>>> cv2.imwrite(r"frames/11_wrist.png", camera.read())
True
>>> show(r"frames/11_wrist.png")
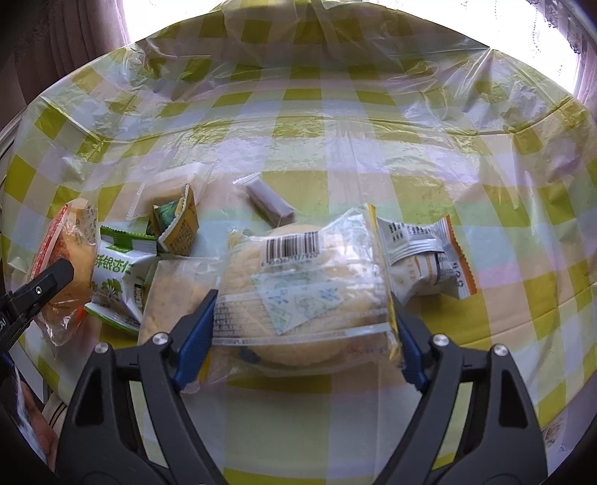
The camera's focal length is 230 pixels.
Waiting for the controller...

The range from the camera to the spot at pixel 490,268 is 13 cm.
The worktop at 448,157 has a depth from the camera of 21 cm.
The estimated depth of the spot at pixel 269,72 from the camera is 36 cm.
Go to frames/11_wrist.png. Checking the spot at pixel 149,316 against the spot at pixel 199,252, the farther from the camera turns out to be the spot at pixel 199,252.
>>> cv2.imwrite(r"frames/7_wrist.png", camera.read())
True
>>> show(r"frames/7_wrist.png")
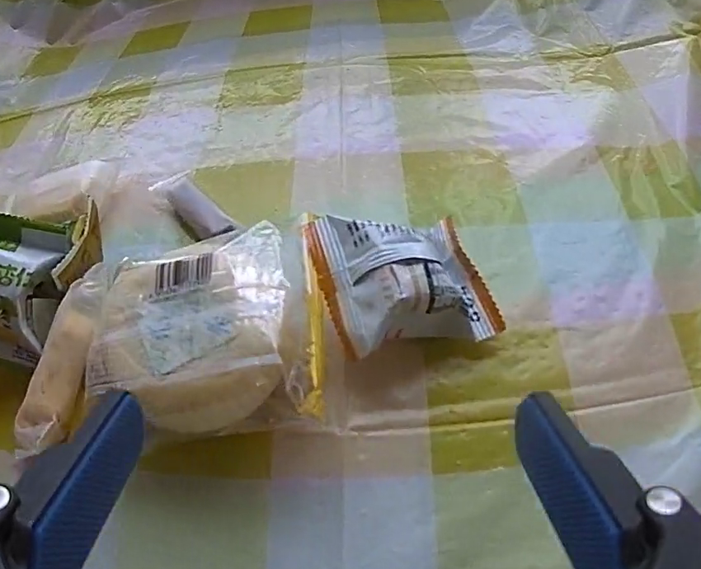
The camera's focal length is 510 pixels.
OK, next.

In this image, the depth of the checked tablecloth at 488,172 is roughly 25 cm.
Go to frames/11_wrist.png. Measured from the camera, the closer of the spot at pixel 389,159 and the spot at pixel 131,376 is the spot at pixel 131,376.
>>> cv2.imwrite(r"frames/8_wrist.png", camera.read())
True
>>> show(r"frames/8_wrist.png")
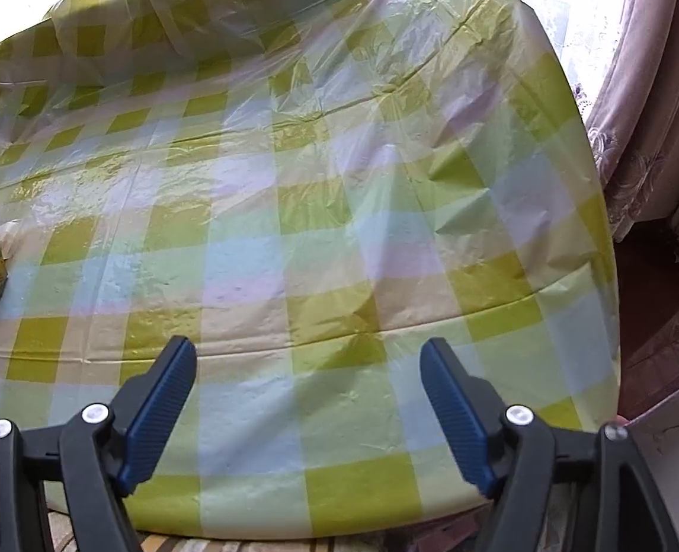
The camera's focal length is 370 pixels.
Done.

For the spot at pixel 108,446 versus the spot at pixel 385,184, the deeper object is the spot at pixel 385,184.
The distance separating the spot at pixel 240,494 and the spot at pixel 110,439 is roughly 12 cm.
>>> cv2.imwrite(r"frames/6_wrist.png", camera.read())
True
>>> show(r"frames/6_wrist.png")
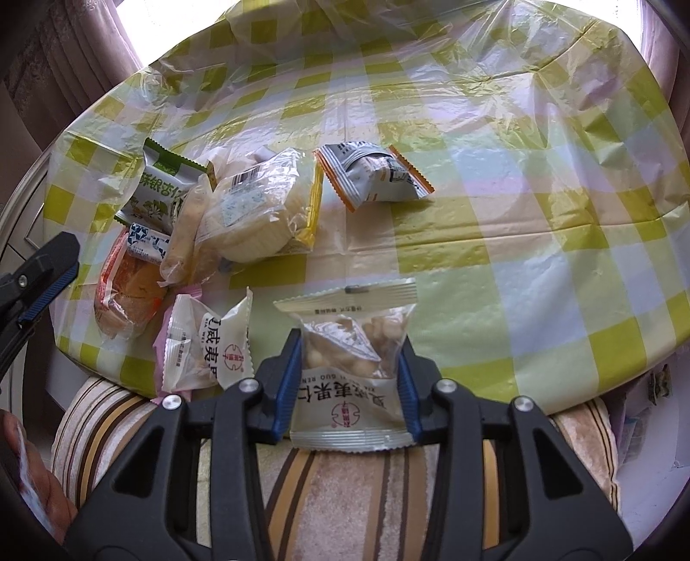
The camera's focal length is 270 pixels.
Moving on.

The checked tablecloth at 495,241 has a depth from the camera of 15 cm.
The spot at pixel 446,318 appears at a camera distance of 13 cm.
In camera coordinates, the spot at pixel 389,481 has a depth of 8 cm.
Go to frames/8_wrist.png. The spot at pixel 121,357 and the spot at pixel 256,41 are 47 cm apart.
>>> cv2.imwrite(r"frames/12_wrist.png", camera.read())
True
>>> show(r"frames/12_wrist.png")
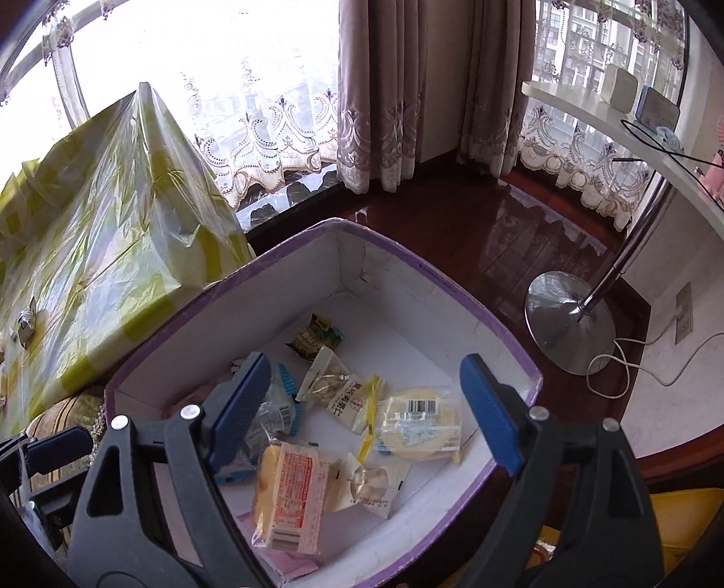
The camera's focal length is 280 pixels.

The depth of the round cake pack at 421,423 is 22 cm.
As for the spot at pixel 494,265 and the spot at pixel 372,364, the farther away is the spot at pixel 494,265.
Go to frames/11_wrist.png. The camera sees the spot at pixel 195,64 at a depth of 33 cm.
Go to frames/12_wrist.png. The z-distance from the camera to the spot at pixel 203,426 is 6 cm.
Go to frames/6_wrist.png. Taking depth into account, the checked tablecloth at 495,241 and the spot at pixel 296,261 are 13 cm apart.
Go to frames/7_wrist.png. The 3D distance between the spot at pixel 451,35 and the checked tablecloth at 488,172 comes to 16 cm.
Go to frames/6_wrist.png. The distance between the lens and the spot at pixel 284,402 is 8 cm.
